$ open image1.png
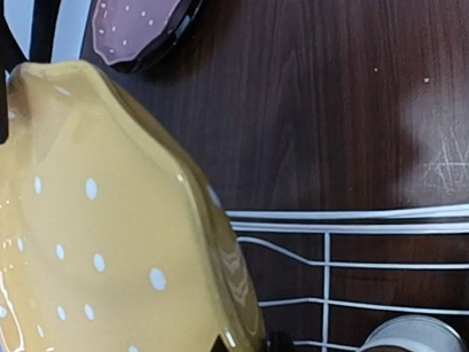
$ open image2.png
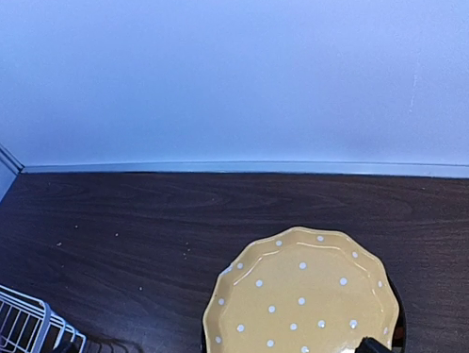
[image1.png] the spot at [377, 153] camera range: 26.8 cm
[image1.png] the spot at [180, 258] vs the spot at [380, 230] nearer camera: the spot at [180, 258]
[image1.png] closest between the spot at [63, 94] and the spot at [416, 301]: the spot at [63, 94]
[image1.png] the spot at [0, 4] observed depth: 9.9 cm
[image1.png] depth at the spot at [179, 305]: 11.3 cm
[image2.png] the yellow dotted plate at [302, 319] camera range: 29.3 cm
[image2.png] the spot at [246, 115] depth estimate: 45.3 cm
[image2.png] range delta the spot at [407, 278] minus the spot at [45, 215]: -27.5 cm
